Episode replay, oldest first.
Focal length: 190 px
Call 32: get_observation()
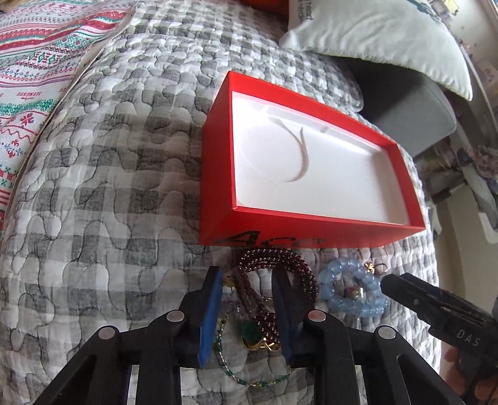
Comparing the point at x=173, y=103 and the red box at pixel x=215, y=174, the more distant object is the point at x=173, y=103.
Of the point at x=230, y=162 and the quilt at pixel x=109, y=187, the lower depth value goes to the point at x=230, y=162.
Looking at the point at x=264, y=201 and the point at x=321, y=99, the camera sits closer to the point at x=264, y=201.
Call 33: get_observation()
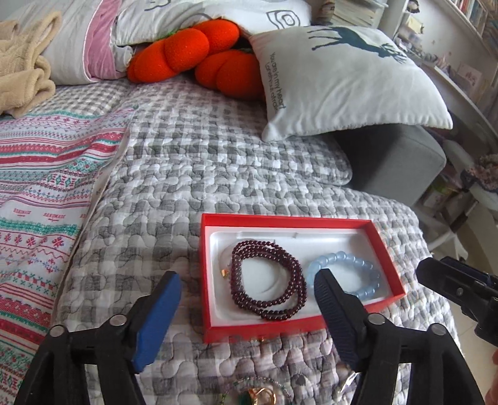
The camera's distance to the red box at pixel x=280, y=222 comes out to 0.201 m.
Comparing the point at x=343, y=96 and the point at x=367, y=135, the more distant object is the point at x=367, y=135.
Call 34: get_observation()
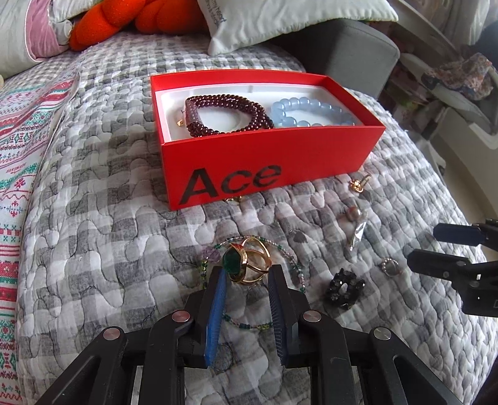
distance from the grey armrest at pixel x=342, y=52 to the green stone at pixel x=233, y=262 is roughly 0.423 m
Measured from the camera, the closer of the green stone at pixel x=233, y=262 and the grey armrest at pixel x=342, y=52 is the green stone.
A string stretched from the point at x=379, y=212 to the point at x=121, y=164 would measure 0.226 m.
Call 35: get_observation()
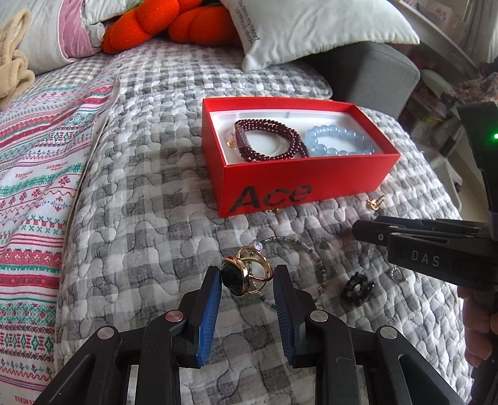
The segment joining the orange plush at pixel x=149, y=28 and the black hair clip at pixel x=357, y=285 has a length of 0.717 m.
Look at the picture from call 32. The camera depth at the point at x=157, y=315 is 0.107 m.
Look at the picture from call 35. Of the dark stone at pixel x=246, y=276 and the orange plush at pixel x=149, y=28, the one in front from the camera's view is the dark stone.
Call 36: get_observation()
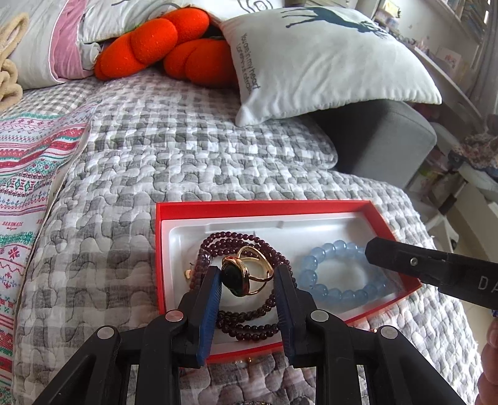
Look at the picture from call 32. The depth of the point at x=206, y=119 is 0.160 m.
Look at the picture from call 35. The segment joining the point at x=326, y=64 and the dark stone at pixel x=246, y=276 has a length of 0.518 m.
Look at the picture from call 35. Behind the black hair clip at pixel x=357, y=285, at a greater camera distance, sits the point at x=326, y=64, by 0.279 m.
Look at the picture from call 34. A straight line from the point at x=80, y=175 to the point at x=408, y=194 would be 0.322 m long.
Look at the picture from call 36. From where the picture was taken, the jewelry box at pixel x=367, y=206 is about 0.190 m away.
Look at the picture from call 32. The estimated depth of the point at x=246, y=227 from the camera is 0.107 m.
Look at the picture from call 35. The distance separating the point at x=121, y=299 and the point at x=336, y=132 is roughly 0.243 m.
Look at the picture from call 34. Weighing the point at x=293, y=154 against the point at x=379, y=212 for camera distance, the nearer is the point at x=293, y=154.
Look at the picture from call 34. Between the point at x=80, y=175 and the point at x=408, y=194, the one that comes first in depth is the point at x=80, y=175.
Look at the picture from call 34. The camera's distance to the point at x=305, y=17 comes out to 0.299 m.
